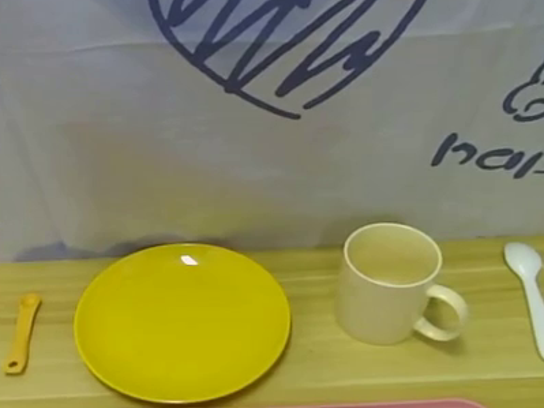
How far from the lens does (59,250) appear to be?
696mm

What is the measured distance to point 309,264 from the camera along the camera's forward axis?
0.703 m

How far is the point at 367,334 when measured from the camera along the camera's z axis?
0.635 meters

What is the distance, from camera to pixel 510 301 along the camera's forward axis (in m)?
0.683

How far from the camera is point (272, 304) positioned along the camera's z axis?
2.054 ft

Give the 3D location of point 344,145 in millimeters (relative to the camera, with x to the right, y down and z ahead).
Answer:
(59, -54, 598)

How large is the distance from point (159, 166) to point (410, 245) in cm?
22.8

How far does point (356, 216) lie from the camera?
0.687m

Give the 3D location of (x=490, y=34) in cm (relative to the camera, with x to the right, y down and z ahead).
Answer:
(14.9, -12.8, 51.2)

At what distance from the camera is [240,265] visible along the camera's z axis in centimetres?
63.0

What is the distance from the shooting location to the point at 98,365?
22.86 inches

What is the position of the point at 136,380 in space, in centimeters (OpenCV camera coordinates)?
(-11.9, 17.0, 57.8)

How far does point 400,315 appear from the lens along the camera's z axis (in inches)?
24.45
